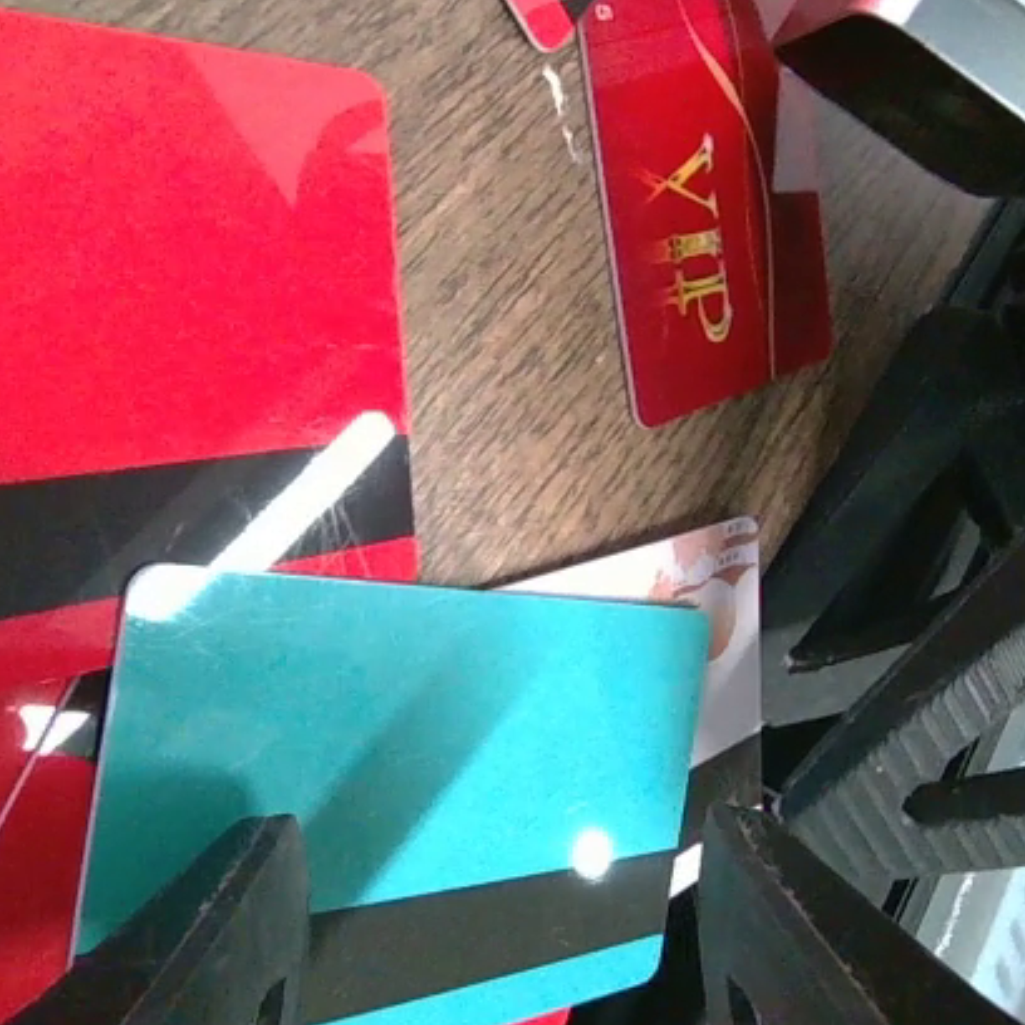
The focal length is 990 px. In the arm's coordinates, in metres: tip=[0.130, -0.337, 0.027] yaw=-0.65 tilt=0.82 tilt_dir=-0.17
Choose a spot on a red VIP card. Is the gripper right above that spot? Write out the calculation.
Red VIP card: pixel (707, 177)
Where the gripper would land: (389, 818)
Gap right in the picture ≈ 0.058 m
Gap up in the picture ≈ 0.078 m
Picture right, in the arm's axes = (cos(yaw), sin(yaw)) = (cos(-0.65), sin(-0.65)) = (0.796, -0.605)
Picture up, in the arm's axes = (-sin(yaw), cos(yaw)) = (0.605, 0.796)
Move = gap right × picture right + gap up × picture up = 0.058 × (0.796, -0.605) + 0.078 × (0.605, 0.796) = (0.093, 0.027) m
Target = tip + move = (0.130, -0.337) + (0.093, 0.027) = (0.223, -0.310) m
Distance to move = √(0.093² + 0.027²) = 0.097 m
Lined up (within 0.02 m)? 0.097 ≥ 0.02, so no
